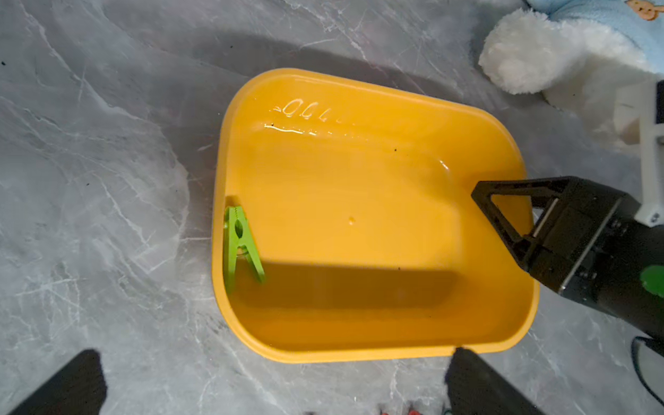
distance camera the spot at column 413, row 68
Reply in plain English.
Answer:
361 mm from the camera.
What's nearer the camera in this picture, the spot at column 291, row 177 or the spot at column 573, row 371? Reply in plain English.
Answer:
It's the spot at column 291, row 177.
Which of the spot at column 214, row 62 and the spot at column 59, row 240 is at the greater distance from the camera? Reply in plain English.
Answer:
The spot at column 214, row 62 is more distant.
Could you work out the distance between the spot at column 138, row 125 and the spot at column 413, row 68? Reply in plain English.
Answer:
About 265 mm apart.
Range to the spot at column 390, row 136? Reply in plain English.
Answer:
Maybe 316 mm.
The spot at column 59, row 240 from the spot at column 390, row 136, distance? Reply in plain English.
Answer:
About 259 mm.
